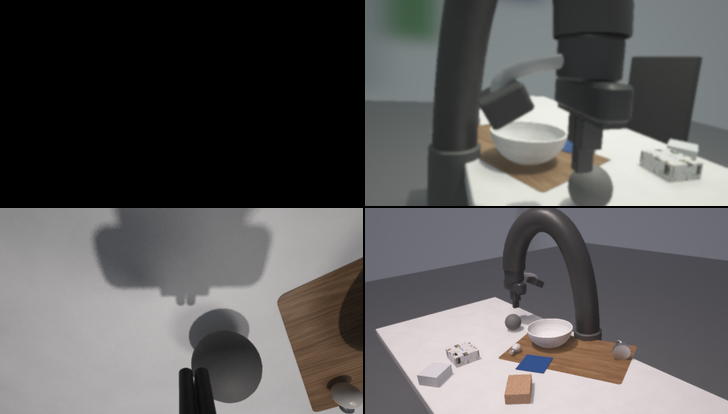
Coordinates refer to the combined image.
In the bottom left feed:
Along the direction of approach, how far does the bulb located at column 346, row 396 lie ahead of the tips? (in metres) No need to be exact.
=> 0.05 m in the pointing direction.
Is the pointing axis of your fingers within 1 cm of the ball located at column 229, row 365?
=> No.
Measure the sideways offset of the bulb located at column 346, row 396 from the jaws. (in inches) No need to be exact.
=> Maybe 7 in right.
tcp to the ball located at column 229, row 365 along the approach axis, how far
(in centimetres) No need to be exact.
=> 2 cm in the pointing direction.
